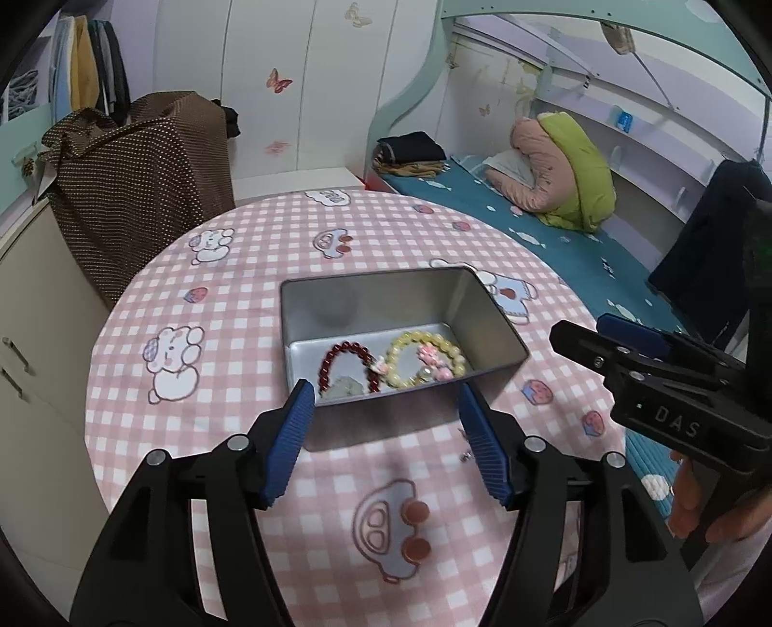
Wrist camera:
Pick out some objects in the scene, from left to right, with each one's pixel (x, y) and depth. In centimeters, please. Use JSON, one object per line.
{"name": "small blue object", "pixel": [282, 457], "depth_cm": 7.7}
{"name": "dark red beaded bracelet", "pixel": [367, 359], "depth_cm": 22.7}
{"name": "gray rectangular box", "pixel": [371, 309], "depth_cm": 23.0}
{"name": "black folded clothing", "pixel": [416, 146], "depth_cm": 129.6}
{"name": "brown folded clothing", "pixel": [430, 169], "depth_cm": 135.3}
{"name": "yellow beaded bracelet", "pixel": [443, 360], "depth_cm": 23.8}
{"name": "small blue object", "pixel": [491, 461], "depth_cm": 7.6}

